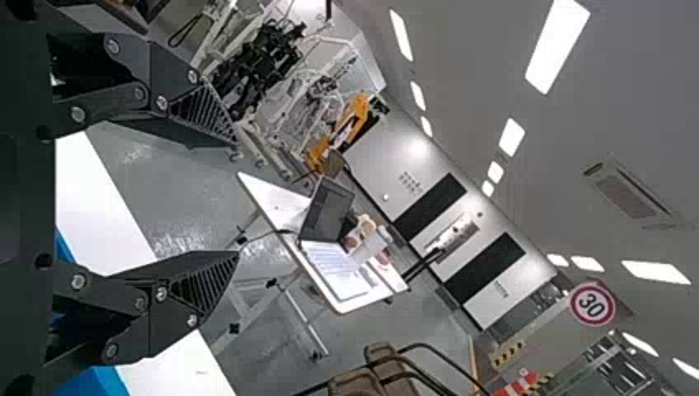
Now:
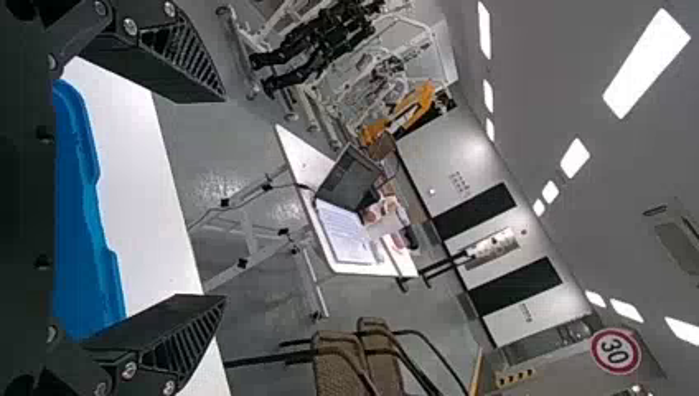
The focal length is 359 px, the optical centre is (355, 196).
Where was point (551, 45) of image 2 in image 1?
[467, 39]
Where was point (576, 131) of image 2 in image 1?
[507, 112]
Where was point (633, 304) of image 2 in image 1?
[592, 256]
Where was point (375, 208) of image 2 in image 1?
[354, 233]
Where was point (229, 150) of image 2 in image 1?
[182, 207]
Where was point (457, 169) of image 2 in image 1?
[404, 169]
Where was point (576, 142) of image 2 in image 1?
[510, 122]
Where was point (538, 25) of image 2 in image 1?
[451, 23]
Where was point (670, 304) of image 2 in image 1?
[623, 248]
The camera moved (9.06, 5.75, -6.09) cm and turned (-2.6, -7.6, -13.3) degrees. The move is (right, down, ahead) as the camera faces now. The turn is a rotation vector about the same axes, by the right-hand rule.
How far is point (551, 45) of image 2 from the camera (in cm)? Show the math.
In image 1: (467, 39)
Lens distortion: small
With the camera's turn undone = (467, 39) rotated by (2.6, 7.6, 13.3) degrees = (563, 48)
Disparity in x = 563 - 551 = 12 px
Pixels from centre = 563 - 355 = 208 px
Depth = (focal length * move right - pixels from centre * move ahead) / disparity = (359 * 9.06 - 208 * (-6.09)) / 12 = (3252.54 - (-1266.72)) / 12 = 4519.26 / 12 = 376.6 cm
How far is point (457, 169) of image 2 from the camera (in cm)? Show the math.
In image 1: (404, 169)
Lens distortion: small
With the camera's turn undone = (404, 169) rotated by (2.6, 7.6, 13.3) degrees = (461, 170)
Disparity in x = 461 - 457 = 4 px, too small to triangulate
Depth by eye ~ 801.8 cm
